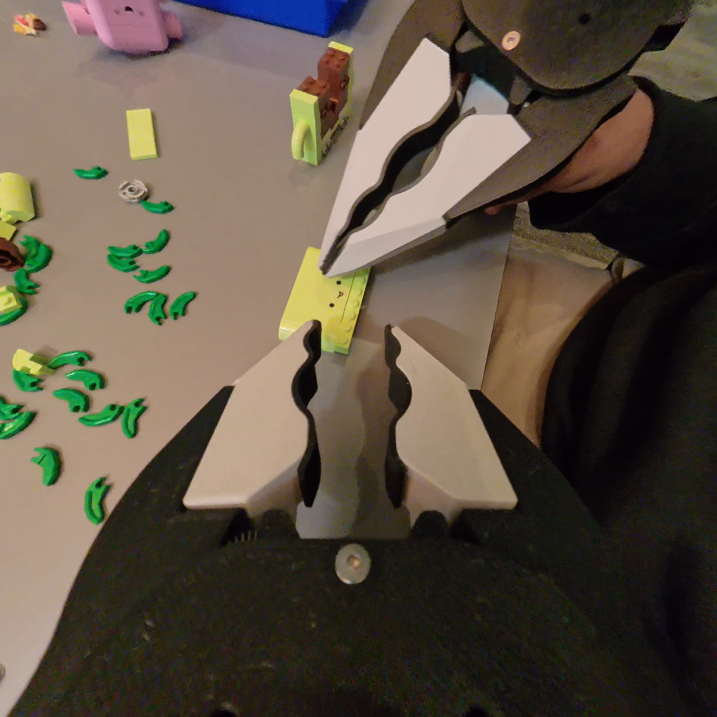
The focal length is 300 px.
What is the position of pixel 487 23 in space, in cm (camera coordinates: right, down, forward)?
(4.8, -12.3, 11.1)

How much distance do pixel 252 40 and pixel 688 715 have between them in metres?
0.419

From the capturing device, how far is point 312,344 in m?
0.116

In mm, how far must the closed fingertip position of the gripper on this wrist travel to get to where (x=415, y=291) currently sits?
58

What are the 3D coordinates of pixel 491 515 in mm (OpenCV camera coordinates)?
(27, 32, 61)

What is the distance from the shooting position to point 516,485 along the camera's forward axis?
0.219 feet

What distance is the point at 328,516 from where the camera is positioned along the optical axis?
0.142 m

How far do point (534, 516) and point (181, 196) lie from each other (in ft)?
0.823

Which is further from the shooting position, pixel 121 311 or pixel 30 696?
pixel 121 311

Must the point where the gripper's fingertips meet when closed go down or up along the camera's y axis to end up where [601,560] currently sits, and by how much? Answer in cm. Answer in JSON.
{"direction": "down", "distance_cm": 5.1}

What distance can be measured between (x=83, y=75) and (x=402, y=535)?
394 mm

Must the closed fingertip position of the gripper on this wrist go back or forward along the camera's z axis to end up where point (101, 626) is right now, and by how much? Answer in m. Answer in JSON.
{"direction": "back", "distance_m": 0.106}

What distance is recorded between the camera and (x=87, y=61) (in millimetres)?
240

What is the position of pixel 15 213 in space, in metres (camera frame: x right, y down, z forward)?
(-0.204, -0.086, 0.179)

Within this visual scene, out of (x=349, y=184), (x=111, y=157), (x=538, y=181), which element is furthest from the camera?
(x=111, y=157)

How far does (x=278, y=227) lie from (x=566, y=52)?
0.157 meters

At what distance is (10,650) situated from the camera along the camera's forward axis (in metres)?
0.118

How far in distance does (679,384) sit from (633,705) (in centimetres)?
15.2

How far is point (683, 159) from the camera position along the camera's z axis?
6.52 inches

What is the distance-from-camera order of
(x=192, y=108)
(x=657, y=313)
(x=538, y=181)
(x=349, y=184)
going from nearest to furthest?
(x=538, y=181) < (x=349, y=184) < (x=657, y=313) < (x=192, y=108)

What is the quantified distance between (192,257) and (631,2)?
217 millimetres

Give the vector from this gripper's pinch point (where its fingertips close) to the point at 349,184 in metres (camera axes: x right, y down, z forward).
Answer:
(-0.004, -0.067, -0.012)

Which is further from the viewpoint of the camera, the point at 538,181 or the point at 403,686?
the point at 538,181

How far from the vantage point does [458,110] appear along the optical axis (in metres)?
0.131

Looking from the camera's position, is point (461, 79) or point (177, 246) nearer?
point (461, 79)

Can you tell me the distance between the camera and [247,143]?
0.221 meters

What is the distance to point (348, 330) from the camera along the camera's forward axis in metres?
0.166
